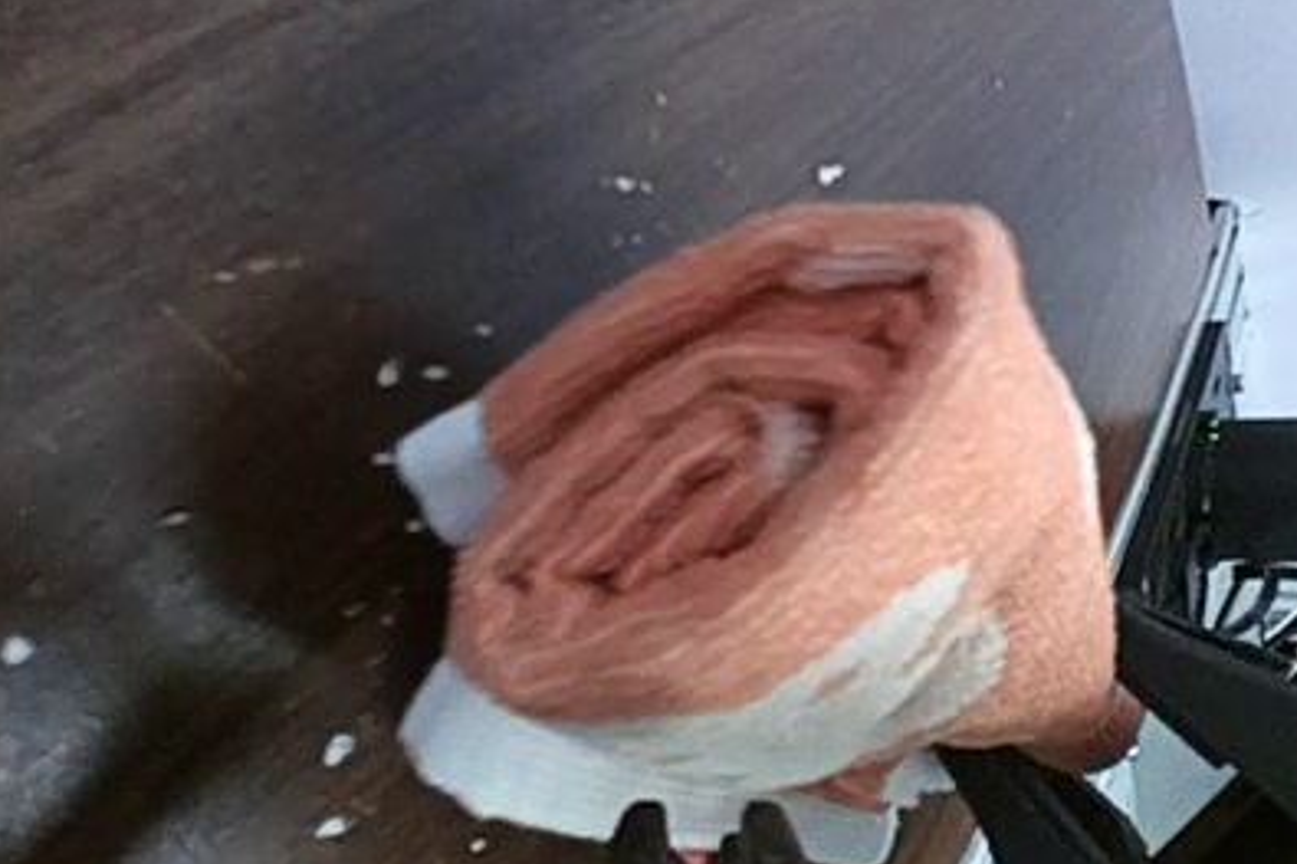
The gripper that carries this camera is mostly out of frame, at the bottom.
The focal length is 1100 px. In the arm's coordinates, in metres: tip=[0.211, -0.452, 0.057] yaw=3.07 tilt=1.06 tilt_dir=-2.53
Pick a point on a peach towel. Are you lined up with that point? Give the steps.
Peach towel: at (773, 514)
Spot straight below the gripper: (389, 753)
Error right in the image ≈ 0.002 m
Error up in the image ≈ 0.031 m
Image right, in the arm's axes = (cos(yaw), sin(yaw)) = (cos(3.07), sin(3.07)) = (-0.997, 0.072)
Image up, in the arm's axes = (-sin(yaw), cos(yaw)) = (-0.072, -0.997)
Move = error right × image right + error up × image up = 0.002 × (-0.997, 0.072) + 0.031 × (-0.072, -0.997) = (-0.004, -0.031) m
Target = tip + move = (0.211, -0.452) + (-0.004, -0.031) = (0.207, -0.483) m
Length of the move = √((-0.004)² + (-0.031)²) = 0.031 m
Lined up (within 0.02 m)? 0.031 ≥ 0.02, so no
